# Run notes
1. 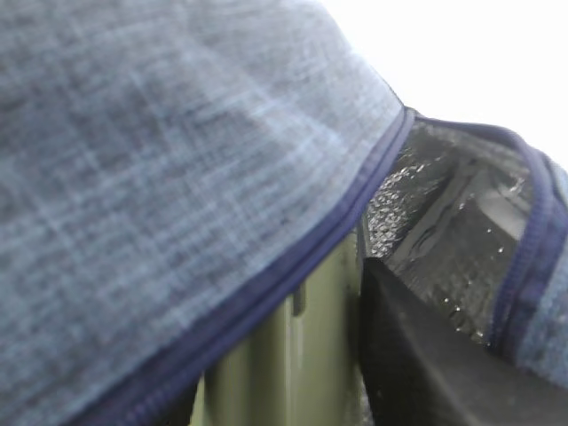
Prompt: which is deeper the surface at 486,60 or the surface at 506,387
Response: The surface at 486,60.

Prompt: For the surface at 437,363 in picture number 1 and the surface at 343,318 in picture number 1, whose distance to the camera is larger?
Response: The surface at 343,318 in picture number 1.

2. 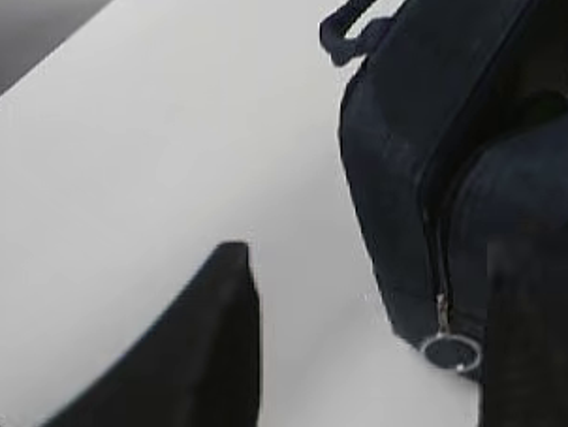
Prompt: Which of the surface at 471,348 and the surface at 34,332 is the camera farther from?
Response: The surface at 34,332.

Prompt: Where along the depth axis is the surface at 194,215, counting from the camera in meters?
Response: Approx. 0.693 m.

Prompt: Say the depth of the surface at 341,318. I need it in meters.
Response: Approx. 0.575 m.

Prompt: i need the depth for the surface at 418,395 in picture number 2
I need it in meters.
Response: Approx. 0.520 m.

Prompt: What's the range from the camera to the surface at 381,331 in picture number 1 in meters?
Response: Approx. 0.093 m.

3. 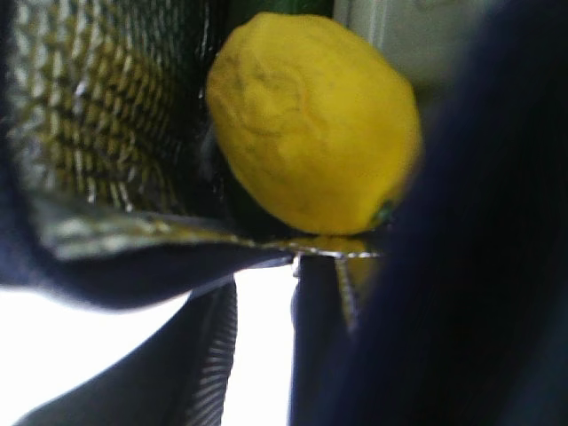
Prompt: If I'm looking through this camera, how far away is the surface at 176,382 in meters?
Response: Approx. 0.066 m.

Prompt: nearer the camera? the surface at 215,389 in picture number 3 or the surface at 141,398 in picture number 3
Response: The surface at 141,398 in picture number 3.

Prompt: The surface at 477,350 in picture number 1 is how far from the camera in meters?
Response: Approx. 0.076 m.

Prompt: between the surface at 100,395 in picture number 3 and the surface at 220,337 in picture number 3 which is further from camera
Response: The surface at 220,337 in picture number 3.

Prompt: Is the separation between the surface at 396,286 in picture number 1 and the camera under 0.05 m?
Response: No.

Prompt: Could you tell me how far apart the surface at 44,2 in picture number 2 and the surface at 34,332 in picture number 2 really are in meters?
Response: Approx. 0.401 m.

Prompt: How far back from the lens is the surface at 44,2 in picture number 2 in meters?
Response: Approx. 0.949 m.

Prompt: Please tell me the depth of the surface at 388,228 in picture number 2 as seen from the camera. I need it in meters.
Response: Approx. 0.415 m.

